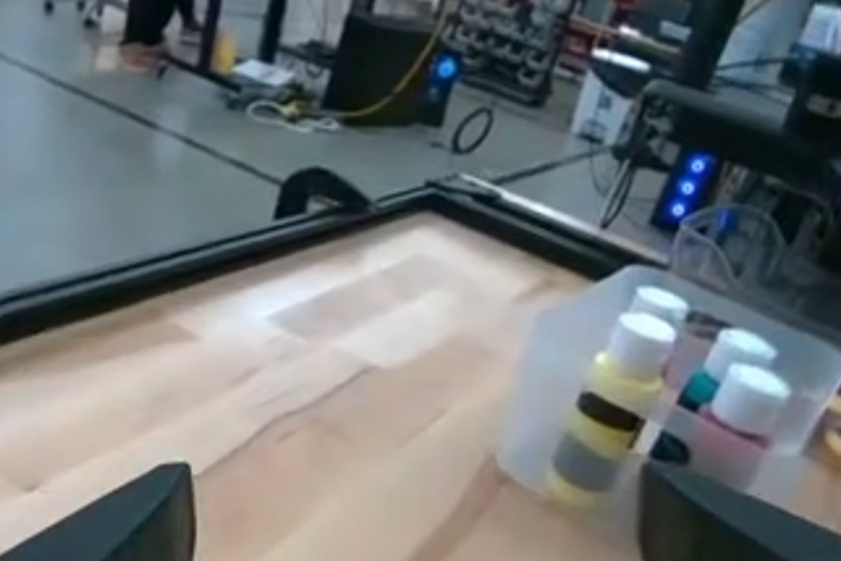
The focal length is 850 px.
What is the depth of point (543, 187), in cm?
466.0
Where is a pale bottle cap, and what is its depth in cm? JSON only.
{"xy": [753, 394], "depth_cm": 36.5}
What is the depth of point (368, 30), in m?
4.634
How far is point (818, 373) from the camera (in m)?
0.496
